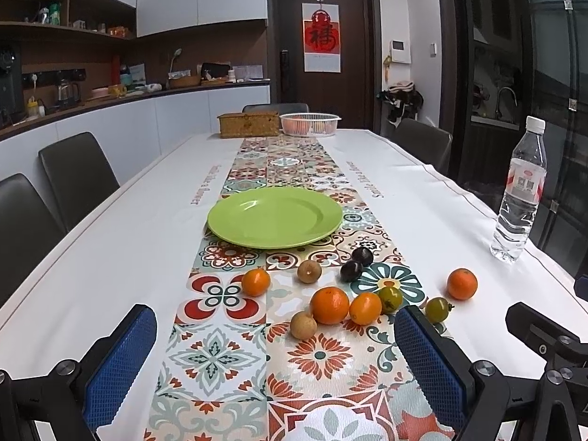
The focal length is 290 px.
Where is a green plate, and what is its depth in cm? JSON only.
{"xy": [264, 218], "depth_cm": 49.1}
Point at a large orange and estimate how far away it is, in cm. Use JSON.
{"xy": [329, 305], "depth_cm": 26.8}
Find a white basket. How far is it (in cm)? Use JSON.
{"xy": [295, 124], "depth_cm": 115.9}
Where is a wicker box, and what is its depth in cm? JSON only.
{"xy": [261, 122], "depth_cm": 117.0}
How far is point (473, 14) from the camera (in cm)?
153.7
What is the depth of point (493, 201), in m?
1.840
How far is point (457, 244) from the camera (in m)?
0.401
